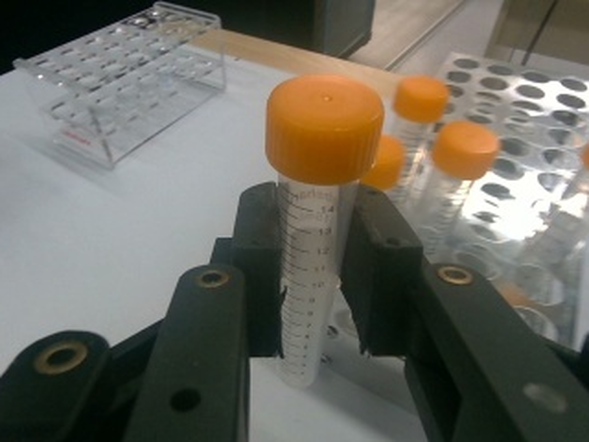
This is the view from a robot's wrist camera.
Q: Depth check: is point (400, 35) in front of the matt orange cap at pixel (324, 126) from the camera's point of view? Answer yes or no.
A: no
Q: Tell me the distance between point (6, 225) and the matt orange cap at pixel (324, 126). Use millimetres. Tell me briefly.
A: Between point (6, 225) and the matt orange cap at pixel (324, 126), the distance is 305 mm.
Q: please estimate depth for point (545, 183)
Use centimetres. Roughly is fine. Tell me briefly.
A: Point (545, 183) lies at roughly 21 cm from the camera.
